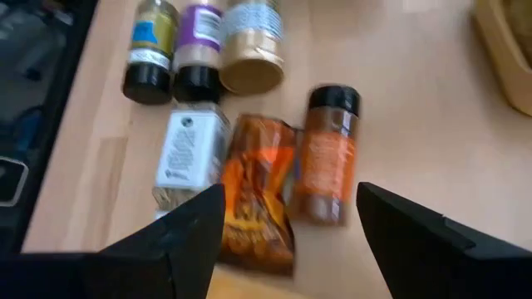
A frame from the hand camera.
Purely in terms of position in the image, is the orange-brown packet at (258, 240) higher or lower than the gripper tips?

The orange-brown packet at (258, 240) is lower in the image.

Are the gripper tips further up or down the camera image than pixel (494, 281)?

In the camera image, the gripper tips appear further up.

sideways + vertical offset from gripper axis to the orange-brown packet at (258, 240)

The sideways and vertical offset from the gripper's axis to the orange-brown packet at (258, 240) is 0.017 m to the left and 0.081 m down.

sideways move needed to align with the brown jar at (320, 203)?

The TCP must translate sideways to align with the brown jar at (320, 203), by 0.027 m to the right.

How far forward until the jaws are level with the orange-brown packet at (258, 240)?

The axial distance from the jaws to the orange-brown packet at (258, 240) is 0.072 m.

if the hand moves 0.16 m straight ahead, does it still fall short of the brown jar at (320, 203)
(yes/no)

no

